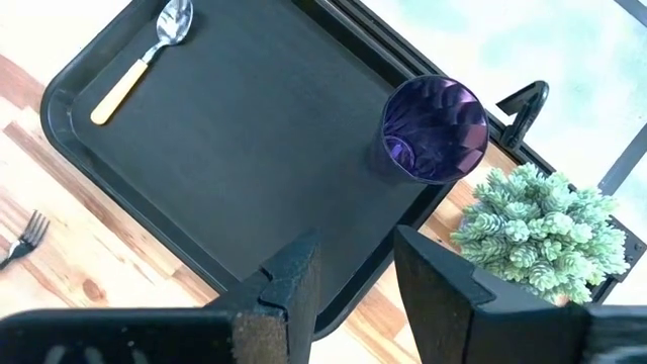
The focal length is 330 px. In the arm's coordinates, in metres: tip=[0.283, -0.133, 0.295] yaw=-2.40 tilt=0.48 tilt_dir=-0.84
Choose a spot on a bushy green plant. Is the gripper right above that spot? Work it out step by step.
Bushy green plant: pixel (535, 228)
Spot straight below the gripper: (338, 226)
Error right in the image ≈ 0.173 m
Error up in the image ≈ 0.000 m
Image right, in the arm's axes = (cos(yaw), sin(yaw)) = (cos(-2.40), sin(-2.40)) = (-0.737, -0.675)
Image up, in the arm's axes = (-sin(yaw), cos(yaw)) = (0.675, -0.737)
Move = error right · image right + error up · image up = 0.173 · (-0.737, -0.675) + 0.000 · (0.675, -0.737) = (-0.128, -0.117) m
New position = tip + move = (0.283, -0.133) + (-0.128, -0.117) = (0.155, -0.250) m
Length of the move = √((-0.128)² + (-0.117)²) = 0.173 m
Lined up (within 0.02 m)? 0.173 ≥ 0.02, so no
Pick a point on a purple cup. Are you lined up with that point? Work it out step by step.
Purple cup: pixel (435, 127)
Spot straight below the gripper: (338, 226)
Error right in the image ≈ 0.097 m
Error up in the image ≈ 0.102 m
Image right, in the arm's axes = (cos(yaw), sin(yaw)) = (cos(-2.40), sin(-2.40)) = (-0.737, -0.675)
Image up, in the arm's axes = (-sin(yaw), cos(yaw)) = (0.675, -0.737)
Move = error right · image right + error up · image up = 0.097 · (-0.737, -0.675) + 0.102 · (0.675, -0.737) = (-0.003, -0.141) m
New position = tip + move = (0.283, -0.133) + (-0.003, -0.141) = (0.280, -0.274) m
Length of the move = √((-0.003)² + (-0.141)²) = 0.141 m
Lined up (within 0.02 m)? 0.141 ≥ 0.02, so no
